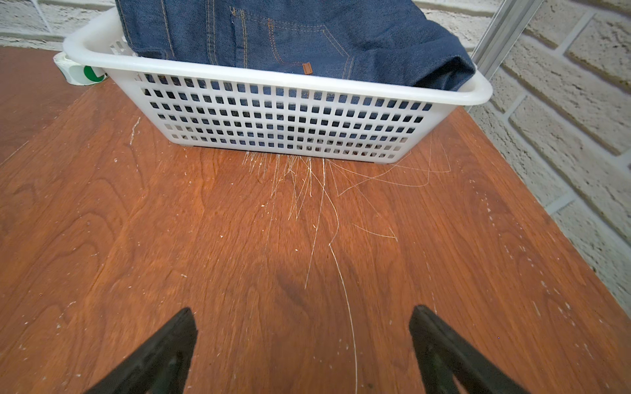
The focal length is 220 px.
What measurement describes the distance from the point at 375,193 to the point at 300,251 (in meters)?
0.107

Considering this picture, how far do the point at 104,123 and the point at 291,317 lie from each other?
0.312 m

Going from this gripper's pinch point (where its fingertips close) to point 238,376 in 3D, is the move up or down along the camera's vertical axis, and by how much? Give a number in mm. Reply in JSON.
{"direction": "down", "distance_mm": 60}

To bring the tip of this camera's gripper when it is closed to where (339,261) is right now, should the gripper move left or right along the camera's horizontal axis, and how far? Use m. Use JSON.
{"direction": "right", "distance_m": 0.032}

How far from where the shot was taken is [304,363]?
0.148 m

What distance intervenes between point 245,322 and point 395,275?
0.127 metres

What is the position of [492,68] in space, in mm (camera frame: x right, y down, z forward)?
(329, -204, 384)

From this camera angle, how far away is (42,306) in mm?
155

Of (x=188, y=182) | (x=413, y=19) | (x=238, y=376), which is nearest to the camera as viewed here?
(x=238, y=376)

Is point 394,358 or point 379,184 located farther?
point 379,184

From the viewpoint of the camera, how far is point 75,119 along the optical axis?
0.275m

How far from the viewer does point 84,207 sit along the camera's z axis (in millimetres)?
205

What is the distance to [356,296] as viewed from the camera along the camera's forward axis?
17.7cm

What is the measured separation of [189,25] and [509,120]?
47.9 centimetres

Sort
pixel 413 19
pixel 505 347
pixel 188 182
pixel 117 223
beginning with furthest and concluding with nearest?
pixel 413 19 → pixel 188 182 → pixel 117 223 → pixel 505 347

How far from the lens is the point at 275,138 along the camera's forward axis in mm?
232

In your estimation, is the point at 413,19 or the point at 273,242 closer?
the point at 273,242

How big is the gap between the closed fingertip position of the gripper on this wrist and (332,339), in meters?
0.083

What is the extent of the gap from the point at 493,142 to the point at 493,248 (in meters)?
0.256

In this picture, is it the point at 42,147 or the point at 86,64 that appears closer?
the point at 86,64

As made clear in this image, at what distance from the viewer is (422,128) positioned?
210 mm

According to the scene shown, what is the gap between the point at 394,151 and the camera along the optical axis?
0.795ft

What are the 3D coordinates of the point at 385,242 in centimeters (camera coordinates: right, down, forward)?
(7.7, 4.4, 21.0)

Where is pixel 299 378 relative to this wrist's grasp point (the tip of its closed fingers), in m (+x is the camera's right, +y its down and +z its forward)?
(-0.002, 0.063, 0.049)

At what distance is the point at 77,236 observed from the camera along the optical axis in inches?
7.37

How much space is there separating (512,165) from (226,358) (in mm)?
456

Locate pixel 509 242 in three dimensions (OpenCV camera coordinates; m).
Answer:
(0.209, 0.047, 0.224)
